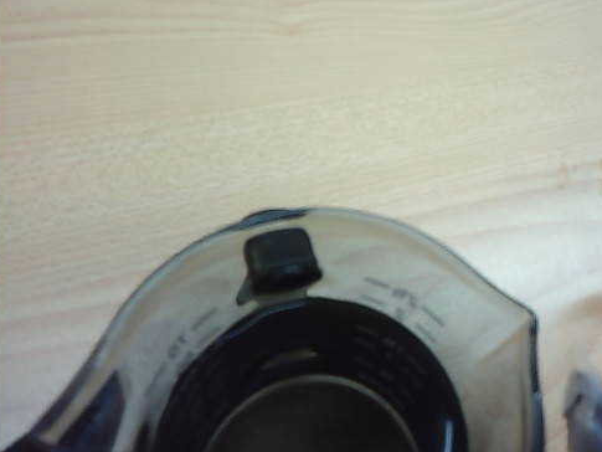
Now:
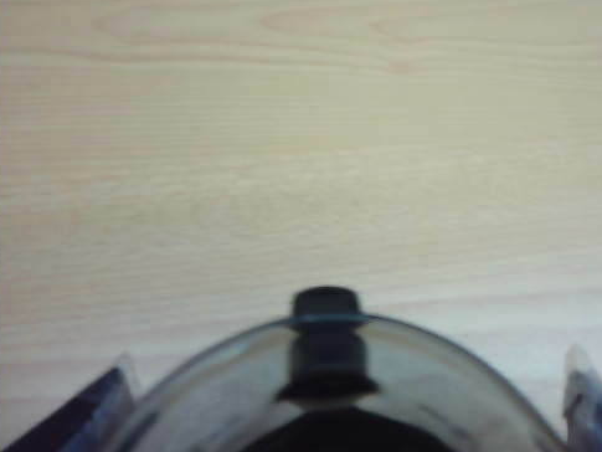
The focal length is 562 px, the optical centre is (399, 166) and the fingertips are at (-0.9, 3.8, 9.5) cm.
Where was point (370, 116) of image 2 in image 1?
[266, 75]
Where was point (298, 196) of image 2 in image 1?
[204, 153]
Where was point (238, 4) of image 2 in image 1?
out of view
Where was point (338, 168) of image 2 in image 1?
[240, 124]
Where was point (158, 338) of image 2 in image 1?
[84, 292]
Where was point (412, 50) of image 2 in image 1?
[299, 13]
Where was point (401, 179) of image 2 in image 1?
[302, 129]
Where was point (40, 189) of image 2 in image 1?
out of view
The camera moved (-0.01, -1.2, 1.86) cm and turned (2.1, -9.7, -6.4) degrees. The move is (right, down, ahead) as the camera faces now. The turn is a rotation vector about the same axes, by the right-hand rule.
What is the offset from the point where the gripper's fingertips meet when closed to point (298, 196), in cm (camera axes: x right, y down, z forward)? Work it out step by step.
In image 1: (204, 153)
Lens distortion: small
Corrected for the turn = (204, 153) rotated by (-2.1, 9.7, 6.4) degrees = (307, 158)
Shift in y = 158 - 196 = -38 px
Pixels from centre = 158 - 166 = -8 px
Depth = (focal length · move down - pixels from centre · move ahead) / shift = (562 · (-1.2) - (-8) · 1.86) / (-38) = (-674.4 - (-14.88)) / (-38) = -659.52 / (-38) = 17.4 cm
Right of the camera = (x - centre x) · depth / focal length = (298 - 399) · 17.4 / 562 = -3.1 cm
Down from the camera = (y - centre y) · depth / focal length = (196 - 166) · 17.4 / 562 = 0.9 cm
Offset = (right, down, depth) - fingertips = (-3.1, 0.9, 17.4) - (-0.9, 3.8, 9.5) = (-2.2, -2.9, 7.9) cm
Between the fingers? no
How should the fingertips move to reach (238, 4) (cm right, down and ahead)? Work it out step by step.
In image 1: out of view, so can't triangulate
Estimated depth ≈ 25.9 cm
Right of the camera = (x - centre x) · depth / focal length = (238 - 399) · 25.9 / 562 = -7.4 cm
Down from the camera = (y - centre y) · depth / focal length = (4 - 166) · 25.9 / 562 = -7.5 cm
Offset = (right, down, depth) - fingertips = (-7.4, -7.5, 25.9) - (-0.9, 3.8, 9.5) = (-6.5, -11.3, 16.4) cm
Between the fingers? no
